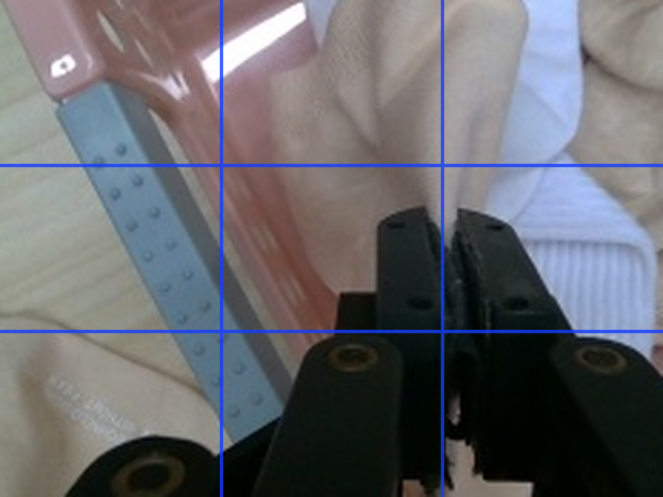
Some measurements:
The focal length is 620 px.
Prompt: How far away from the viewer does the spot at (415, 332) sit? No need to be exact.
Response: It's 8 centimeters away.

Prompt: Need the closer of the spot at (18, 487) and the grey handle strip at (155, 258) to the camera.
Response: The grey handle strip at (155, 258) is in front.

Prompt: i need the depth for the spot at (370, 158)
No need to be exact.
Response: The depth is 15 centimeters.

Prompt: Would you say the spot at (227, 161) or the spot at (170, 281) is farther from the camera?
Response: The spot at (227, 161) lies farther out.

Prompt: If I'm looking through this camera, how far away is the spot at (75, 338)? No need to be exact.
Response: About 19 centimeters from the camera.

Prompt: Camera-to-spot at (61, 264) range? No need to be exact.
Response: Roughly 19 centimeters.

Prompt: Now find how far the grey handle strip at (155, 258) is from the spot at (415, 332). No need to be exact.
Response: They're about 5 centimeters apart.

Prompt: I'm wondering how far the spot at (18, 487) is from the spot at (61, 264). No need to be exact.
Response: My estimate is 7 centimeters.

